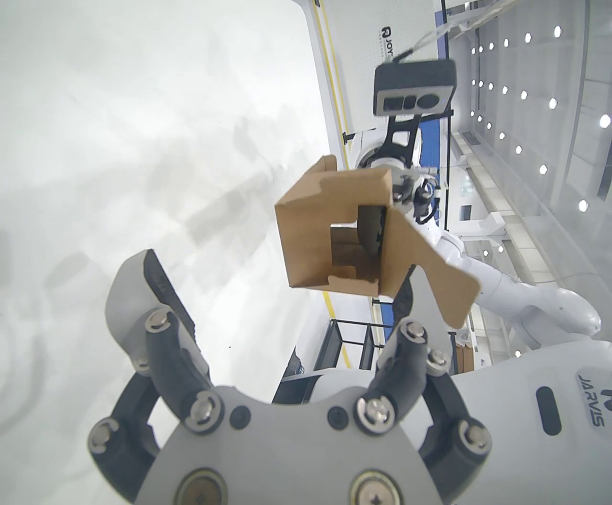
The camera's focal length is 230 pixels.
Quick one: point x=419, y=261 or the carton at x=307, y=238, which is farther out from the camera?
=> the carton at x=307, y=238
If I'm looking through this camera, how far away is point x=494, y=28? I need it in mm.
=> approx. 4232 mm
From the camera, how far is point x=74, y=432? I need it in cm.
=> approx. 14 cm
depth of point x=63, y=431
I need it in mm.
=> approx. 135 mm
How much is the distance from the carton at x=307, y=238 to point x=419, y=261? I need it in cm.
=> approx. 8 cm
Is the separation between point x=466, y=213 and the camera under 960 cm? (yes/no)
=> yes
